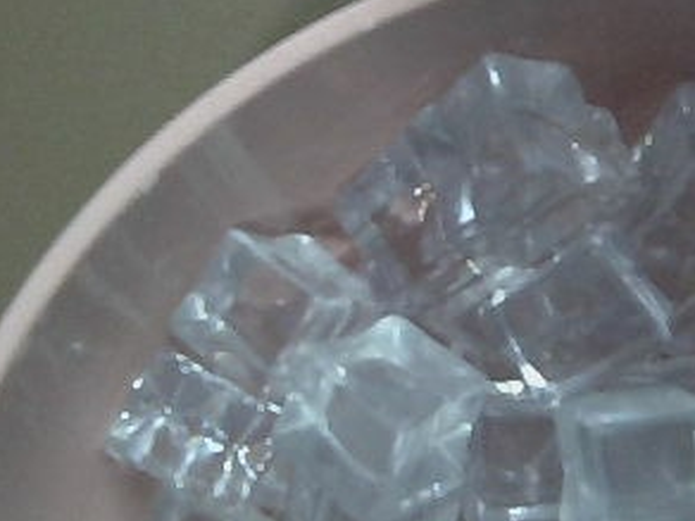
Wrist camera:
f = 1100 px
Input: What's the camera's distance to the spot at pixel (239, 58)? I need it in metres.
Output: That's 0.226 m.
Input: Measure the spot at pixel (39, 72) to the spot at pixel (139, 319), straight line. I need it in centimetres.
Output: Somewhere around 8.6 cm.
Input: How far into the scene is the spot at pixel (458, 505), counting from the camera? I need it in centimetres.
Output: Around 17.7 cm.
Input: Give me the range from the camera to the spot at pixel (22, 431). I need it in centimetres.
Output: Looks like 14.7 cm.
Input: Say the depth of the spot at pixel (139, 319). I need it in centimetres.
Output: About 16.5 cm.
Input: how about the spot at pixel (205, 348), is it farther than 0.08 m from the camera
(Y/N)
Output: Y
